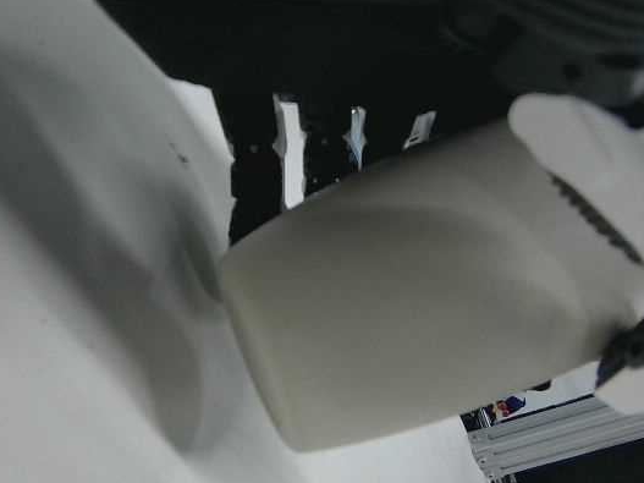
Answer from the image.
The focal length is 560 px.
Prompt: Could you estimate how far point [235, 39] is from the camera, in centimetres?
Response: about 8.8 centimeters

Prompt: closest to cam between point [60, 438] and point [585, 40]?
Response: point [585, 40]

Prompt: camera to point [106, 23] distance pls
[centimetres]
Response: about 18.1 centimeters

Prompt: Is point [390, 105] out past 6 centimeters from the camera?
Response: yes

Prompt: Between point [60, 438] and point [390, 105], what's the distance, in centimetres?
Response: about 8.5 centimeters

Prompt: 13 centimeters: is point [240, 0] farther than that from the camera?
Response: no

